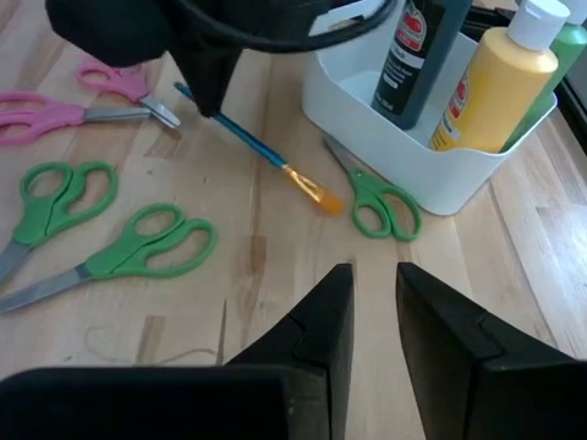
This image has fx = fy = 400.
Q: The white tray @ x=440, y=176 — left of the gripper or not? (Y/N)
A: N
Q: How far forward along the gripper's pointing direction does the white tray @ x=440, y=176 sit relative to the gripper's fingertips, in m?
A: 0.197 meters
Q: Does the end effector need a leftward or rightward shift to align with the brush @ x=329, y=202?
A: left
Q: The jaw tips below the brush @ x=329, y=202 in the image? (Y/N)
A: Y
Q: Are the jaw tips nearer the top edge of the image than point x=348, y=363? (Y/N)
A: Y
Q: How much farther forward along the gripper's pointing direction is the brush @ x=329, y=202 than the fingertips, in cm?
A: 20.5 centimeters
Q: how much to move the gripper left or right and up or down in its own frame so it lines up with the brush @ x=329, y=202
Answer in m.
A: left 0.022 meters, then down 0.042 meters
